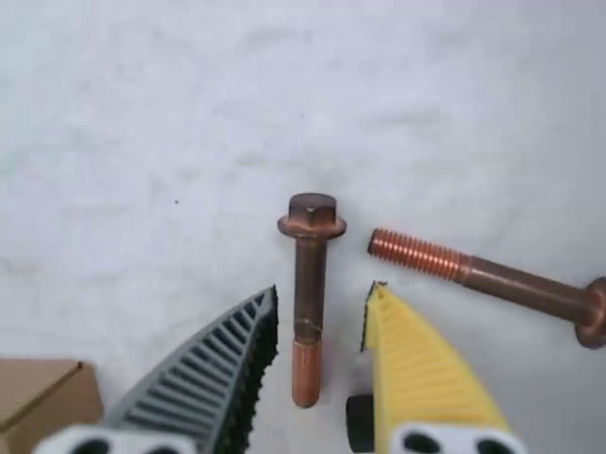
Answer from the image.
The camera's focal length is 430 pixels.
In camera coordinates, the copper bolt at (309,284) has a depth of 5.4 inches.
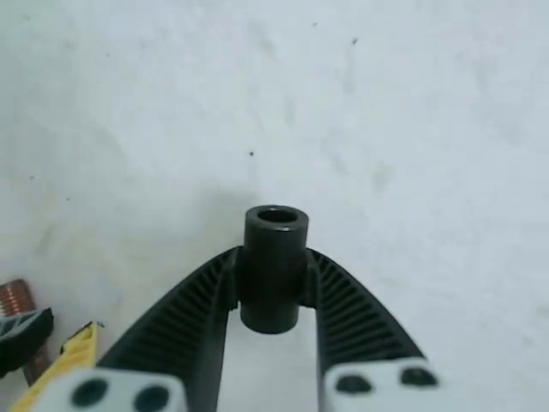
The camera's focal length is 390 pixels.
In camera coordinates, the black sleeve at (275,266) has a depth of 4.5 inches.
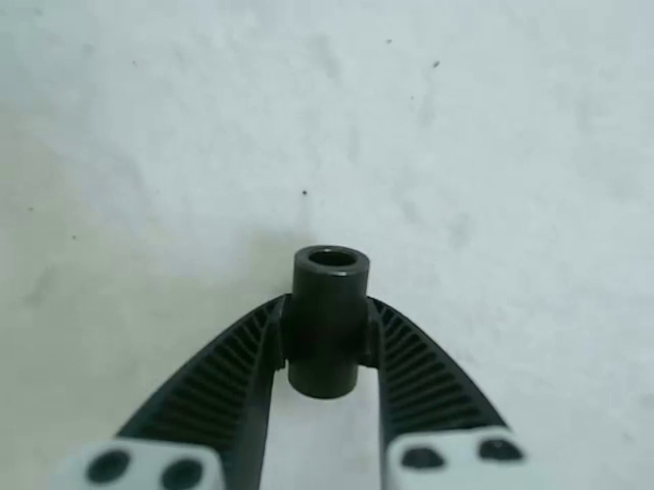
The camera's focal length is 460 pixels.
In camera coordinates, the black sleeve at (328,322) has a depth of 4.5 inches.
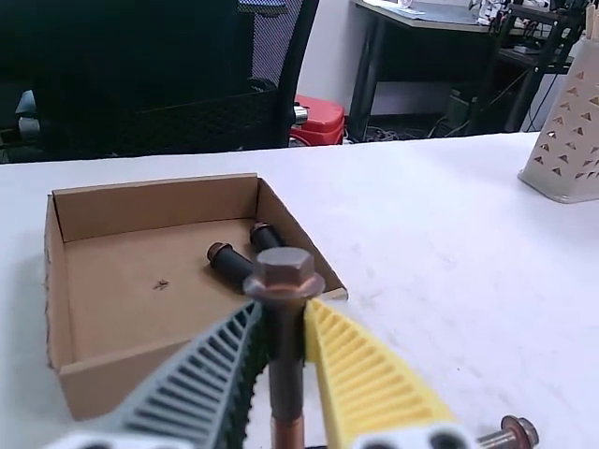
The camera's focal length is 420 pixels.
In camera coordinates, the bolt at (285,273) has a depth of 4.3 inches.
